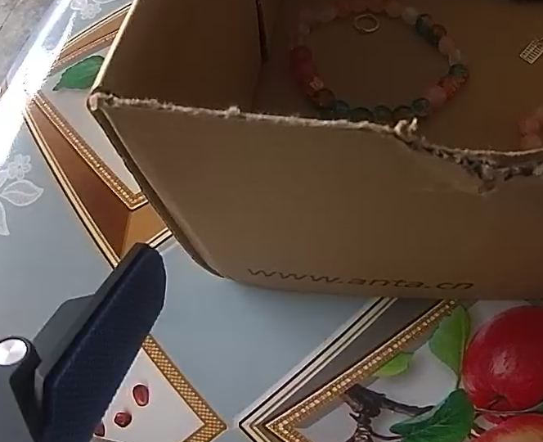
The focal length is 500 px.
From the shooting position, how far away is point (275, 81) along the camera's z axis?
0.754ft

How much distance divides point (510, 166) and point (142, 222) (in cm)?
15.9

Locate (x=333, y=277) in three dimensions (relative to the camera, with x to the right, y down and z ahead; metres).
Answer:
(0.020, 0.019, 0.168)

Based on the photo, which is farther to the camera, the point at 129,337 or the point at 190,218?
the point at 190,218

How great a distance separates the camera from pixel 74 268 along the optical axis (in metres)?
0.203

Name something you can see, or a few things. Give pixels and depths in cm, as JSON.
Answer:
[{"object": "brown cardboard box", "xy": [329, 210], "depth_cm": 11.7}]

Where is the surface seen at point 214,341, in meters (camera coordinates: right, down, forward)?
(-0.022, 0.046, 0.187)

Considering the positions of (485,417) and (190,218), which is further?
(485,417)

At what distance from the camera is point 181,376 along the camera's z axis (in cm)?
18.3

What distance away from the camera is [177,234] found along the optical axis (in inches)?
6.11

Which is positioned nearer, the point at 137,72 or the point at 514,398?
the point at 137,72

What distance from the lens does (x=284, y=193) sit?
0.112 metres

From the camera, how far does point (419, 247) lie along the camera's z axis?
5.18 inches

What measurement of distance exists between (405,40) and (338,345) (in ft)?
0.497

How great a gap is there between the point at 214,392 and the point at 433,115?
150mm

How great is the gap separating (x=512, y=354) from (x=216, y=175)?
13.0cm

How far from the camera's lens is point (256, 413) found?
0.175m

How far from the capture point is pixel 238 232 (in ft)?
0.468
